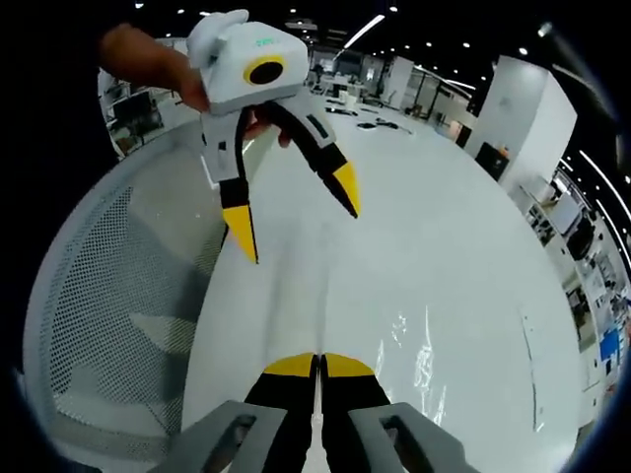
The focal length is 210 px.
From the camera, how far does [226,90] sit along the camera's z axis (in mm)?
100

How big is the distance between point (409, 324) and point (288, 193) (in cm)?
29.0

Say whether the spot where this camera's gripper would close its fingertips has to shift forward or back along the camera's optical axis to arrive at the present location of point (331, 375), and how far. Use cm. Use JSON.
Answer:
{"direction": "back", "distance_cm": 4.4}

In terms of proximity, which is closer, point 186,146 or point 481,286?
point 186,146

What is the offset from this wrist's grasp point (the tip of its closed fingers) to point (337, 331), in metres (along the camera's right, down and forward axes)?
(0.013, 0.034, 0.095)

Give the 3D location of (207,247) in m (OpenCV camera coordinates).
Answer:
(-0.157, -0.007, 0.271)

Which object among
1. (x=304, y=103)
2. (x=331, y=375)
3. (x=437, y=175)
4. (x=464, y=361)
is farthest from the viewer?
(x=437, y=175)

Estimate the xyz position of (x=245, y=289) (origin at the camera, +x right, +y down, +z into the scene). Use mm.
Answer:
(-84, 43, 235)

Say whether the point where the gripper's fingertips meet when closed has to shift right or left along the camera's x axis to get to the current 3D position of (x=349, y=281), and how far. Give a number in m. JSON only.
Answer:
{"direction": "right", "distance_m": 0.032}

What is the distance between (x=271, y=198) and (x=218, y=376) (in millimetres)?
283

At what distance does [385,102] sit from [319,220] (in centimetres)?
623.7

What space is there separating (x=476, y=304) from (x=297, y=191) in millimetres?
387

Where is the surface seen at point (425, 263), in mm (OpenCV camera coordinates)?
(182, 18, 313)

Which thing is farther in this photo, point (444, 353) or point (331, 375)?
point (444, 353)

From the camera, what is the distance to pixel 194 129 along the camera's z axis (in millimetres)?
248

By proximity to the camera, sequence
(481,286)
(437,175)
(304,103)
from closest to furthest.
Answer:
(304,103), (481,286), (437,175)

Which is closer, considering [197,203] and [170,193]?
[170,193]

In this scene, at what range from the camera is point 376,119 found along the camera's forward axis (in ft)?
2.874

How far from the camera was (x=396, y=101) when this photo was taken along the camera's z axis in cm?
435.6

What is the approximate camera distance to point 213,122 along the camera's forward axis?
0.127 meters

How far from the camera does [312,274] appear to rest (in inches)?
10.43

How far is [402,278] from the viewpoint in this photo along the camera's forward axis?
0.286 metres

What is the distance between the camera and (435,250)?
33.8 centimetres

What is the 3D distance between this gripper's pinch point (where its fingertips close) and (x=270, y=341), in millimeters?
104

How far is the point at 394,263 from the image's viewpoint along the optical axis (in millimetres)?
301

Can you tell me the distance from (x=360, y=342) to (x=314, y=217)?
8.00 inches

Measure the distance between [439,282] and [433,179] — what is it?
409 mm
